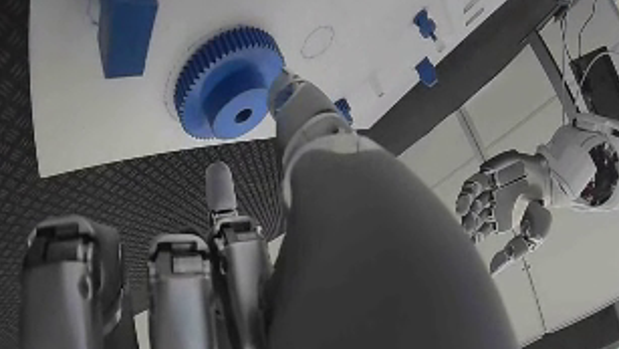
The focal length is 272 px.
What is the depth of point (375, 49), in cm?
20.2
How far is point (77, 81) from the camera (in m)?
0.079
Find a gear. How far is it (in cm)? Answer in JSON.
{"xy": [230, 83], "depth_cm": 11.7}
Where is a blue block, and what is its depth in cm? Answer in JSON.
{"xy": [126, 15], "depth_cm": 5.3}
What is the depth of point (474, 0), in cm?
19.6
